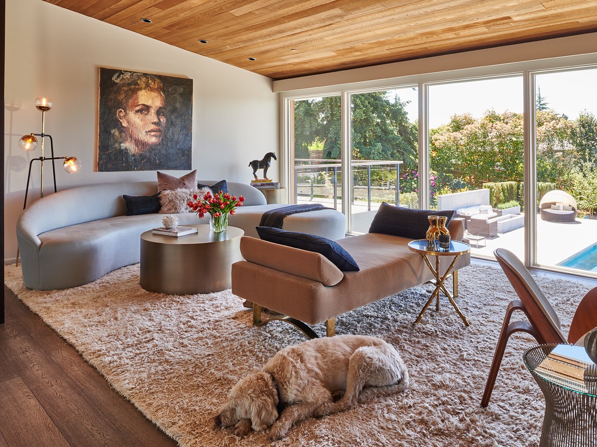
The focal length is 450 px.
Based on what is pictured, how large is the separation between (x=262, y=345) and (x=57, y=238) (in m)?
2.40

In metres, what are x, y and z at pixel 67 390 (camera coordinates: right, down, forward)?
(-1.19, 0.87, 2.37)

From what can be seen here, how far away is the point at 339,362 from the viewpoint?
216 centimetres

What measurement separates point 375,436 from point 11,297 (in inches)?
136

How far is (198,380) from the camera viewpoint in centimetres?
242

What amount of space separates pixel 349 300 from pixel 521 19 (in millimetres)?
3190

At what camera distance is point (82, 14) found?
532cm

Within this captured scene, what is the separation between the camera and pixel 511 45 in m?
4.78

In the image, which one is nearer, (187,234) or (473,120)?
(187,234)

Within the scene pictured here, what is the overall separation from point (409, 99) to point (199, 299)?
3913 mm

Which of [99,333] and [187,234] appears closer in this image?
[99,333]

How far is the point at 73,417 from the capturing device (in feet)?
6.98

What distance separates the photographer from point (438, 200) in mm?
5733

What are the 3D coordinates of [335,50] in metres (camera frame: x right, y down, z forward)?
(0.46, -2.16, 5.62)

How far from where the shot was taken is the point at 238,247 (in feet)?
13.8

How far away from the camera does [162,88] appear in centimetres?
612

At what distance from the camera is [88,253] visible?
167 inches

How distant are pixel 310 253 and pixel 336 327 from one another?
72cm

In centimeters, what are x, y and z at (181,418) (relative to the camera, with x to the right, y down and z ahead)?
(-53, 89, 207)

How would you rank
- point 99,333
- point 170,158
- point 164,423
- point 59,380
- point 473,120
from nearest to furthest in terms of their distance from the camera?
point 164,423
point 59,380
point 99,333
point 473,120
point 170,158

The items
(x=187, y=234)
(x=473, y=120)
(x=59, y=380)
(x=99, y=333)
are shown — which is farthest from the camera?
(x=473, y=120)

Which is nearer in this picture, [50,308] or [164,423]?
[164,423]

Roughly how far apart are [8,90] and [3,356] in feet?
10.8
